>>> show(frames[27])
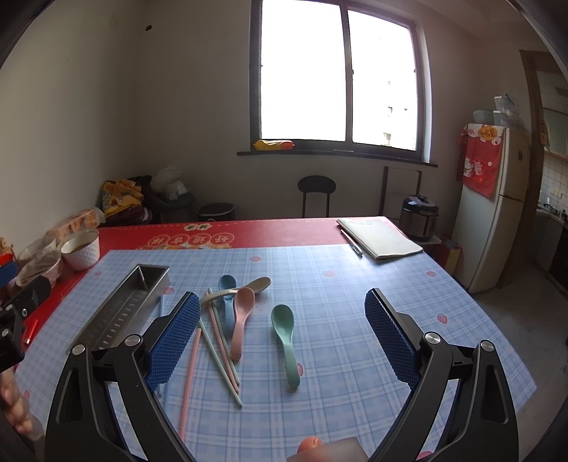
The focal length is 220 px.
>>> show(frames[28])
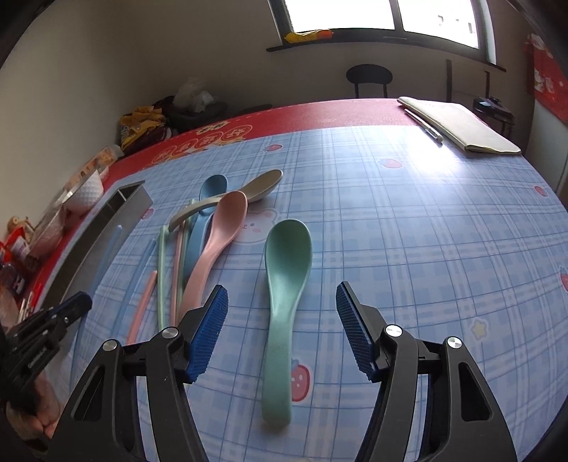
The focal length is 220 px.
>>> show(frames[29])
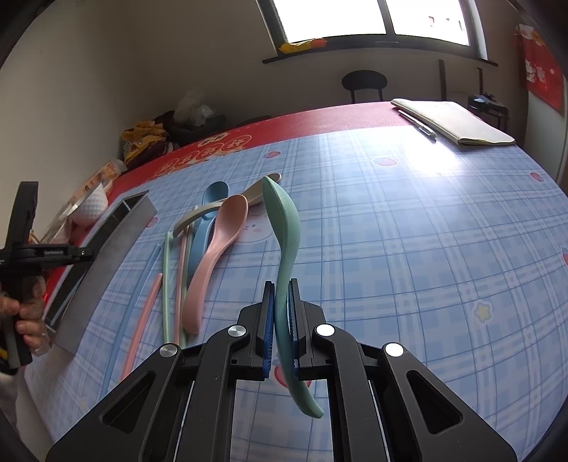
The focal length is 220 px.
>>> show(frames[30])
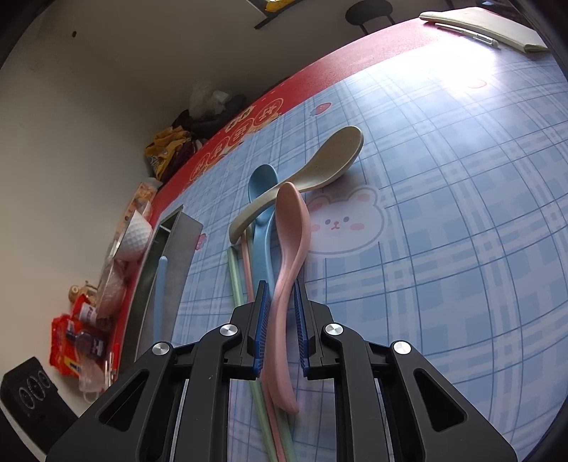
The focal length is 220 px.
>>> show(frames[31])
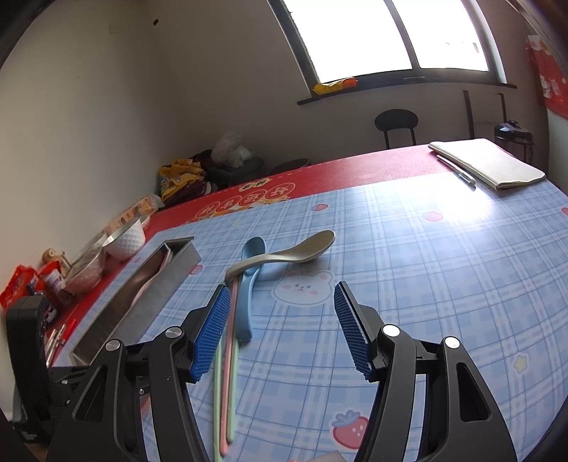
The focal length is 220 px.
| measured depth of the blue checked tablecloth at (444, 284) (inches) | 6.0 |
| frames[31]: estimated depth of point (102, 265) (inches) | 18.4 |
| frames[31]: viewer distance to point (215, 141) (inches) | 52.1 |
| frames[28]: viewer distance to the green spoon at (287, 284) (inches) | 5.8 |
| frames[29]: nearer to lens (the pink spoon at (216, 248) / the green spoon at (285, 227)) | green spoon |
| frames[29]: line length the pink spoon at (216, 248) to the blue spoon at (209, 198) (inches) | 3.9 |
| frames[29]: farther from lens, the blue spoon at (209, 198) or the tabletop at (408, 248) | blue spoon |
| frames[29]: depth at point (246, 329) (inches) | 3.0 |
